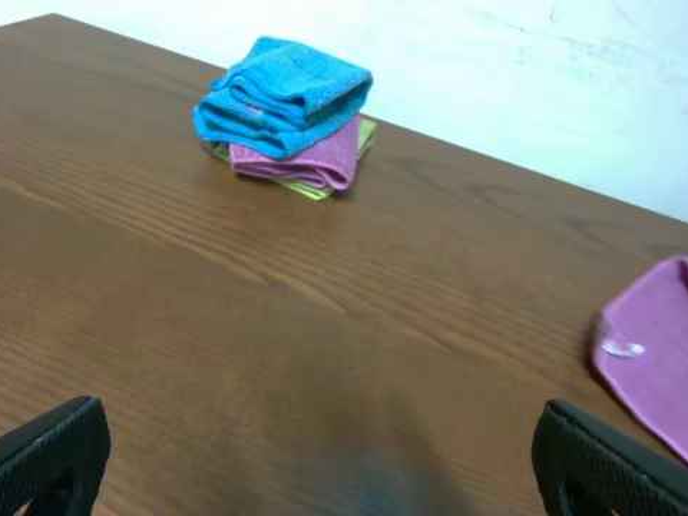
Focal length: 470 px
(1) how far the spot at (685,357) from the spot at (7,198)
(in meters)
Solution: approximately 0.538 meters
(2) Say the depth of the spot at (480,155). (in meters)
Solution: approximately 0.592 meters
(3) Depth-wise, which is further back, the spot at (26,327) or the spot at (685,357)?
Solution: the spot at (685,357)
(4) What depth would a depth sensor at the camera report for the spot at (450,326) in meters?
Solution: approximately 0.346 meters
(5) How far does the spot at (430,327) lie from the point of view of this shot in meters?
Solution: approximately 0.339 meters
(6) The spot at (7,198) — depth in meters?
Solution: approximately 0.326 meters
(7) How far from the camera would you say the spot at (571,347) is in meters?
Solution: approximately 0.362 meters
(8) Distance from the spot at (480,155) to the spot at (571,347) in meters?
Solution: approximately 0.302 meters
